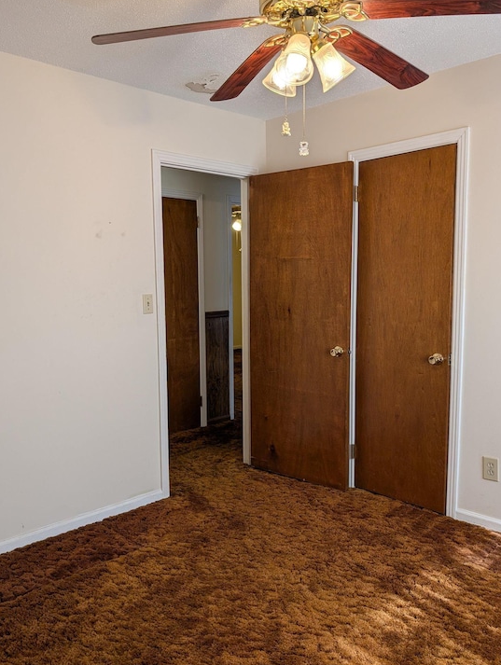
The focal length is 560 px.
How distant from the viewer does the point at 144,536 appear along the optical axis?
9.51 feet

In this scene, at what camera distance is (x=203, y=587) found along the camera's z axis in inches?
95.6

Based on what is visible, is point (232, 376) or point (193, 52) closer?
point (193, 52)

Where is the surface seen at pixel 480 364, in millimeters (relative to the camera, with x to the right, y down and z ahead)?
(1191, 166, 2941)

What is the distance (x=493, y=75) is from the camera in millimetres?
2818

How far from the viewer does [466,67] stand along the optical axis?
2901mm

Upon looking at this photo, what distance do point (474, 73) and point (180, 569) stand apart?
2826 millimetres

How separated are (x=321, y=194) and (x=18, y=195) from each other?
5.66 ft

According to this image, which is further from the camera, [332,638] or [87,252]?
[87,252]

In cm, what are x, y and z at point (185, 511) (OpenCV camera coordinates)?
(-38, 104, 321)

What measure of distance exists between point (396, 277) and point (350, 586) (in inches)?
66.2

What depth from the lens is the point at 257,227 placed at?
12.3 ft

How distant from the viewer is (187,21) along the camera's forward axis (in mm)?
2312

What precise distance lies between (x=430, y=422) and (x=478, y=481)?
0.39 m

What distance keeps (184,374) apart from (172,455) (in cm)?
87

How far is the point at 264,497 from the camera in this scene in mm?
3396

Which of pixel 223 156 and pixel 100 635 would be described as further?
pixel 223 156

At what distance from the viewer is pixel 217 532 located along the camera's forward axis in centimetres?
295

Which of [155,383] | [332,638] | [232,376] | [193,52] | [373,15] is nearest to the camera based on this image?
[373,15]

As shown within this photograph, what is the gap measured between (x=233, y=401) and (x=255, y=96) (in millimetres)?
2877

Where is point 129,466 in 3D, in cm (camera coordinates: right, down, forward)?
(-71, 78, 323)

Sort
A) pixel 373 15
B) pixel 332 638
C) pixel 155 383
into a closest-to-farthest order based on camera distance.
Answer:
pixel 373 15 → pixel 332 638 → pixel 155 383

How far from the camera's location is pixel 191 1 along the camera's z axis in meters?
2.14
